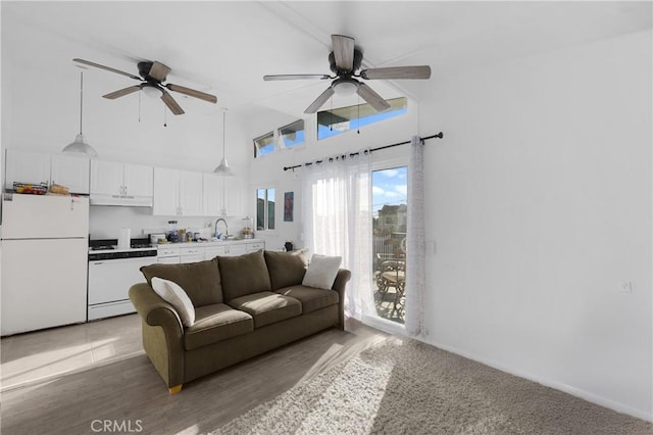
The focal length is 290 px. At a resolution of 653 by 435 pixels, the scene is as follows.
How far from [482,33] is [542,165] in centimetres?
125

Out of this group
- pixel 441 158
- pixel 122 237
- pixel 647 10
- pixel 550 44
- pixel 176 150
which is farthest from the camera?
pixel 176 150

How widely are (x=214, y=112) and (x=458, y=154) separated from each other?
4.88 metres

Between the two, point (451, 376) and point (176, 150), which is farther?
point (176, 150)

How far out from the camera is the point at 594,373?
2283mm

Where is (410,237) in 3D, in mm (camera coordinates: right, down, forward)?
(980, 232, 3328)

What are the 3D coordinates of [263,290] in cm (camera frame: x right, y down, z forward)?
(-79, 92, 361)

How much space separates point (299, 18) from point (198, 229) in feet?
15.3

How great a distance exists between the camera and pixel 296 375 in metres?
2.61

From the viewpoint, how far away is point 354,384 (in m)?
2.45

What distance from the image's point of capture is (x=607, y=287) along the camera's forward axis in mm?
2238

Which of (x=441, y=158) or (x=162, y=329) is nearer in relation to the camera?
(x=162, y=329)

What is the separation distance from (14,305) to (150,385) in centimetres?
252

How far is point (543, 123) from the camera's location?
100 inches

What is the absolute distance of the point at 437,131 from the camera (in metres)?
3.27

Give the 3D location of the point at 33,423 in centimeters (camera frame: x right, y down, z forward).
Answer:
(-204, 143, 199)

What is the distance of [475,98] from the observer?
2969mm

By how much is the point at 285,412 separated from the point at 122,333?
2.68m

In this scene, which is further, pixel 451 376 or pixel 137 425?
pixel 451 376

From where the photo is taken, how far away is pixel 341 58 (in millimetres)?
2250

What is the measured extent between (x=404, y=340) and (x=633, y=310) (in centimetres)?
197

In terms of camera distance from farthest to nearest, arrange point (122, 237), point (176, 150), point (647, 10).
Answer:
point (176, 150), point (122, 237), point (647, 10)

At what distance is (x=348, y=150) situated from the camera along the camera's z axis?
427 centimetres
